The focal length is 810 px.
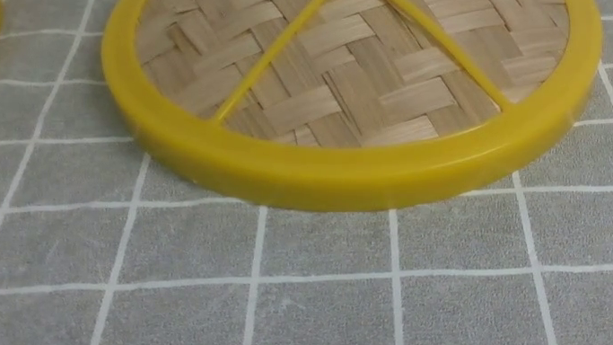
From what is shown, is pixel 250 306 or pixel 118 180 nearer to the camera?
pixel 250 306

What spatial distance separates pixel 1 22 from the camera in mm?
424

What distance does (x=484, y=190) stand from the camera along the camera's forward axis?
31.2 centimetres

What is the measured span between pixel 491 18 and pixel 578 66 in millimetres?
43

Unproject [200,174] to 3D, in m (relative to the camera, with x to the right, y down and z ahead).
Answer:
(-0.041, 0.001, 0.321)

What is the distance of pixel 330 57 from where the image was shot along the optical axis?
0.34 metres

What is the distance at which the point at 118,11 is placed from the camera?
1.289 ft

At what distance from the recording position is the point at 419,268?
0.29 meters

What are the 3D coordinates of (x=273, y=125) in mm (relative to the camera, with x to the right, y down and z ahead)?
(-13, -18, 317)

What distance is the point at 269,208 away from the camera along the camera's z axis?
0.32 meters

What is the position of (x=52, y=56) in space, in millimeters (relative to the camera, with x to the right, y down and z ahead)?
(-121, -56, 403)

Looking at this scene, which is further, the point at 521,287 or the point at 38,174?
the point at 38,174

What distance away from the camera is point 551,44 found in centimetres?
34.5

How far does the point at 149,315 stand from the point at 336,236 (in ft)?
0.23

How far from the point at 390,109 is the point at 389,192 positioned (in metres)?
0.04

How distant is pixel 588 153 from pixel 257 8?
155 mm

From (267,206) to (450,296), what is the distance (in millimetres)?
81

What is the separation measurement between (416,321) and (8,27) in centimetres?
27.1

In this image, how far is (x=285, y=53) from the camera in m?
0.34

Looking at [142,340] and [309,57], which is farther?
[309,57]

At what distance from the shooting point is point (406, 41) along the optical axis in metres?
0.34
